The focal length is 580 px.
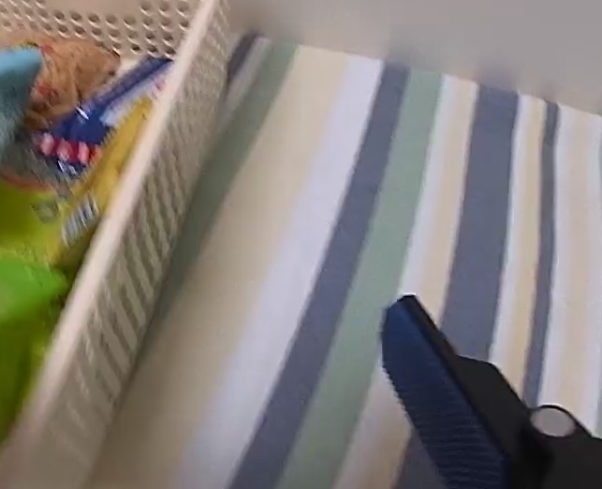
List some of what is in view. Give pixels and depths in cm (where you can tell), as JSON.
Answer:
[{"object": "striped cover", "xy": [554, 326], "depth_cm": 27.3}, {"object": "cream perforated basket", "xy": [142, 129]}]

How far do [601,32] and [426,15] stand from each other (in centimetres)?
11.5

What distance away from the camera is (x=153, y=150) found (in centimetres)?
17.2

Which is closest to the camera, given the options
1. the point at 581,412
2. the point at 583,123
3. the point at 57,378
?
the point at 57,378

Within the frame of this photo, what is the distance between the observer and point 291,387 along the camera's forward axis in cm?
24.4

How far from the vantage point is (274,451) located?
8.99 inches

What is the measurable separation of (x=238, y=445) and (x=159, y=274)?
8.2 centimetres

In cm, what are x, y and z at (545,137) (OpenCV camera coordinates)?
(15.7, -6.1, 34.1)

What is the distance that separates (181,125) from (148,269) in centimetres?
5.8

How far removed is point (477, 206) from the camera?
30.8cm

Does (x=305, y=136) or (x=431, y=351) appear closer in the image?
(x=431, y=351)

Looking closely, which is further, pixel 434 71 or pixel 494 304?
pixel 434 71

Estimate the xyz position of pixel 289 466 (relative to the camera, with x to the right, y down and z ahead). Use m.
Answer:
(-0.001, 0.091, 0.226)

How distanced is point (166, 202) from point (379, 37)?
19.5 cm

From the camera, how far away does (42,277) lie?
0.532ft

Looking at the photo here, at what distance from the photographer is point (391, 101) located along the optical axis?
0.34 m

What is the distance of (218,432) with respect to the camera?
0.23 m

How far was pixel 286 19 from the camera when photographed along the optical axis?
0.35 meters
